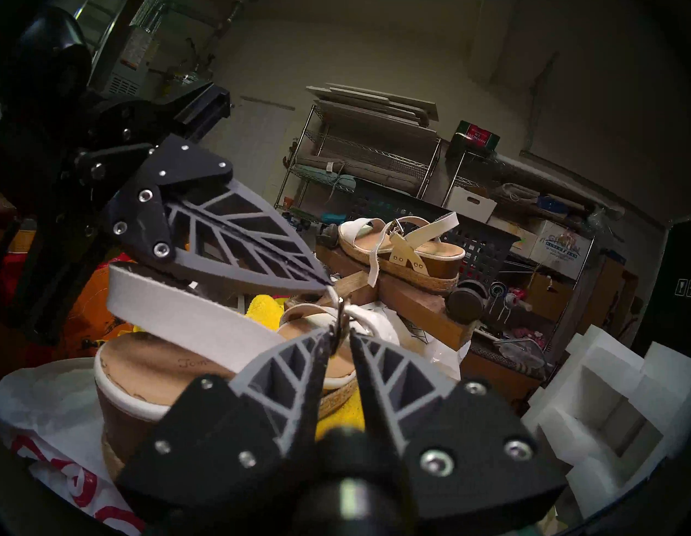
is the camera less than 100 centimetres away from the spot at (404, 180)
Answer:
no
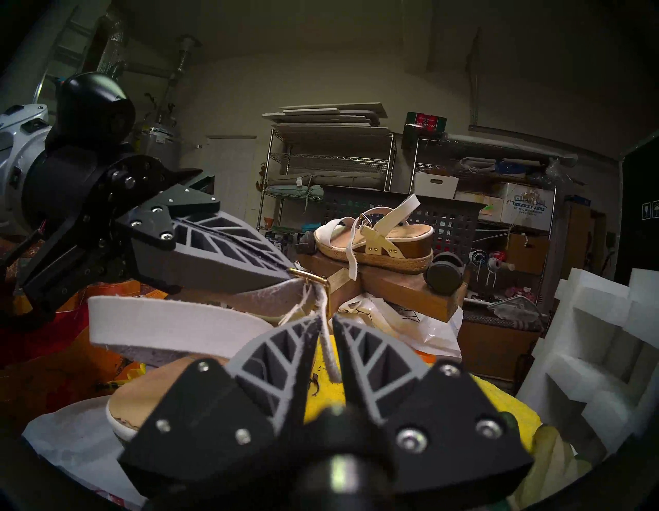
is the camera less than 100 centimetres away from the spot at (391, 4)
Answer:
no
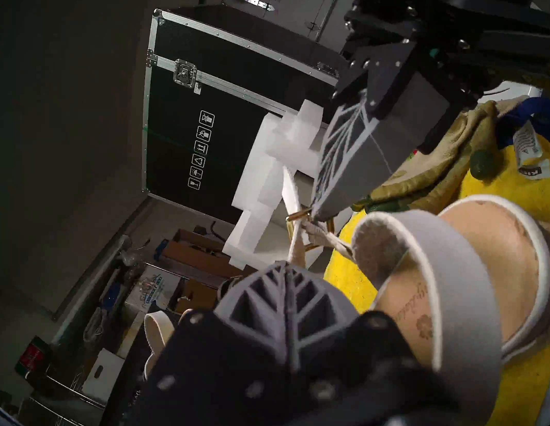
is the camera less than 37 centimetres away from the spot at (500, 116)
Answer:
yes
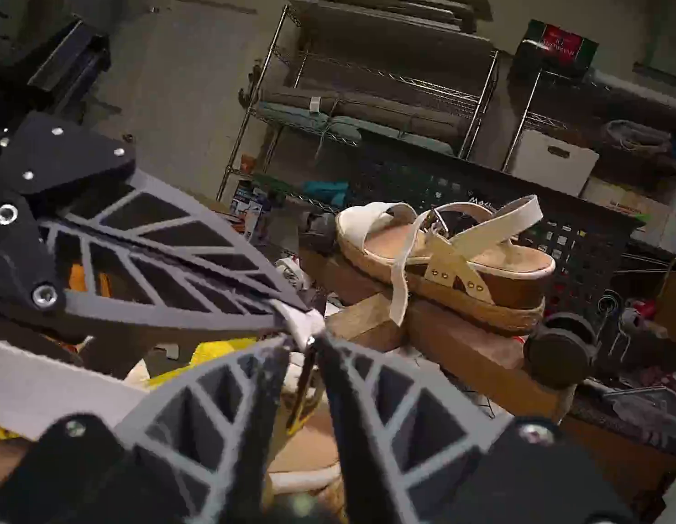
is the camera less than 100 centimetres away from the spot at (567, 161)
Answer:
no
